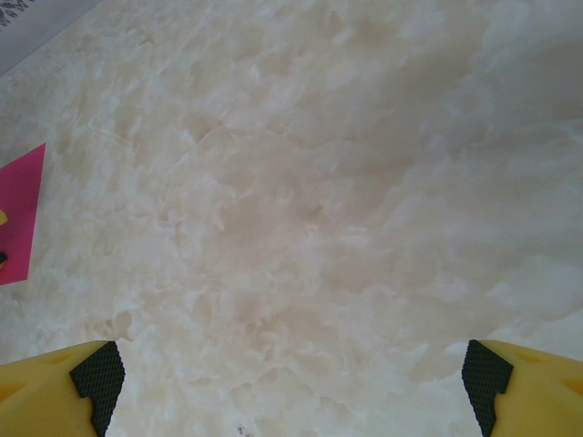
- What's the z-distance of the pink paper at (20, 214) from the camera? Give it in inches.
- 19.3 in, roughly.
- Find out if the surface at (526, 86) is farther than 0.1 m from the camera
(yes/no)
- yes
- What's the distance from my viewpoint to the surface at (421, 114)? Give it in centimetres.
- 21.6 cm from the camera.
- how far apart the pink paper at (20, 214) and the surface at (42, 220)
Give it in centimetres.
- I'd say 7.0 cm.
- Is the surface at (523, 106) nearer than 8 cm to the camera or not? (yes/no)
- no
